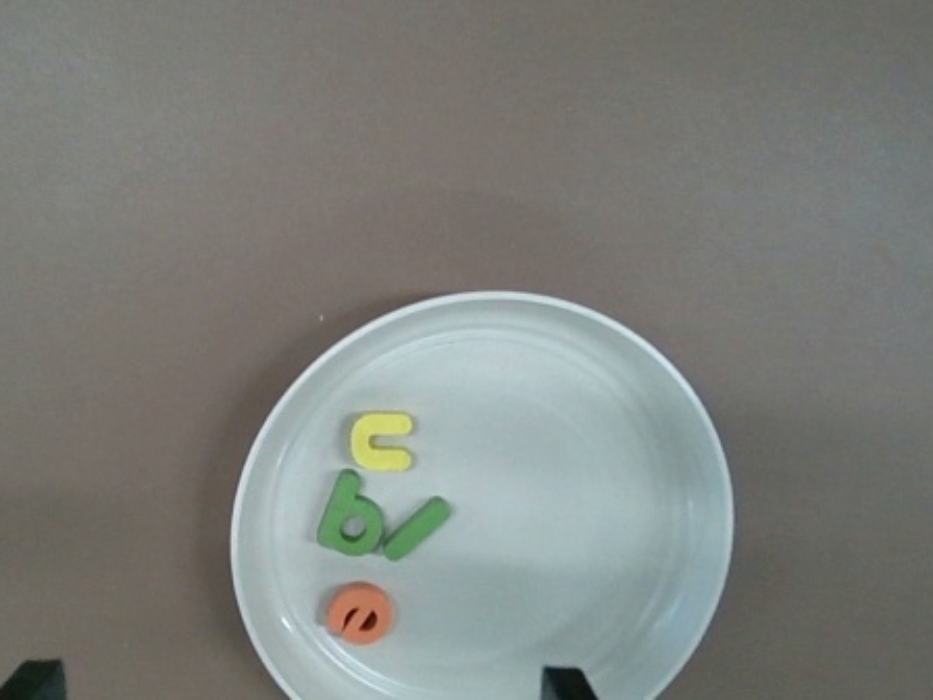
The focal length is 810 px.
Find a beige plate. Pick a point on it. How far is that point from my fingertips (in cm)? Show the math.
Where the fingertips would meet: pixel (310, 684), depth ~ 16.4 cm
Beige plate: pixel (588, 492), depth ~ 33.7 cm
Ahead = object depth - fingertip depth = 33.7 - 16.4 = 17.3 cm
Right of the fingertips ~ 10.5 cm
Down from the fingertips ~ -1.7 cm
Total distance = sqrt(ahead**2 + right**2 + down**2) = sqrt(17.3**2 + 10.5**2 + (-1.7)**2) = 20.3 cm
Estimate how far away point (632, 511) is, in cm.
33.9
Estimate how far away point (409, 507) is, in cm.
33.4
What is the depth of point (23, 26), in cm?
29.4
